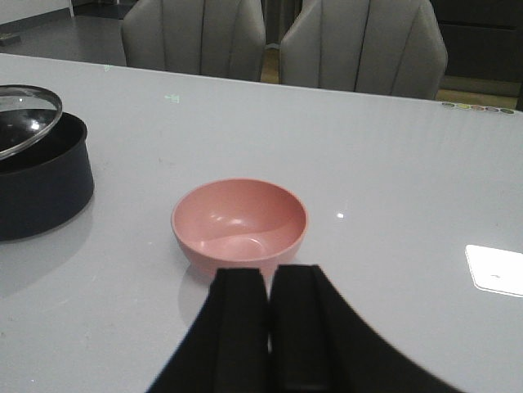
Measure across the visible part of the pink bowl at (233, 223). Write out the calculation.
True span ≈ 12.9 cm
Edge pixels: (172, 225), (305, 227)
Apparent span = √((305 − 172)² + (227 − 225)²) = 133 px
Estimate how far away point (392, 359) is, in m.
0.074
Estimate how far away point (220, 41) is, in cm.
134.1
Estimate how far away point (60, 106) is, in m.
0.490
